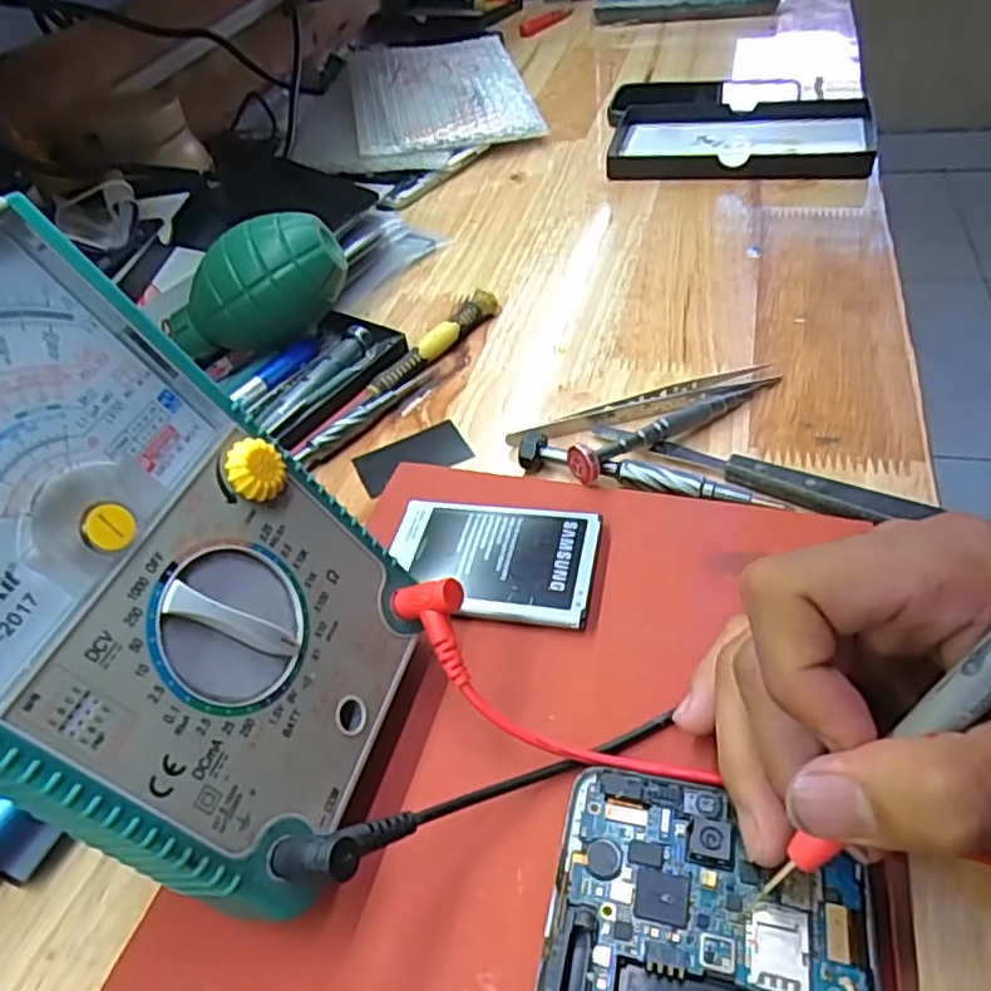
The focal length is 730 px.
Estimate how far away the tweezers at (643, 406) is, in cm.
34.0
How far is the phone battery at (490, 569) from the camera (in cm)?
27.6
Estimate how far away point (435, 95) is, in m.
0.61
